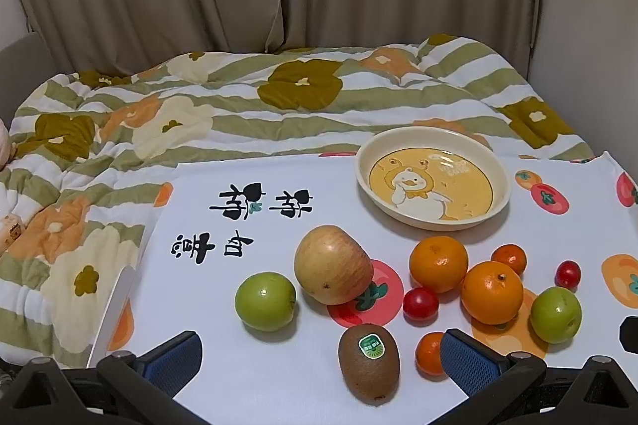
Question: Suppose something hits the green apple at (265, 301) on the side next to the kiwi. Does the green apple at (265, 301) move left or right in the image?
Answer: left

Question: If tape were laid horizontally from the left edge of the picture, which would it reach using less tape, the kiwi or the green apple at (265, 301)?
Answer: the green apple

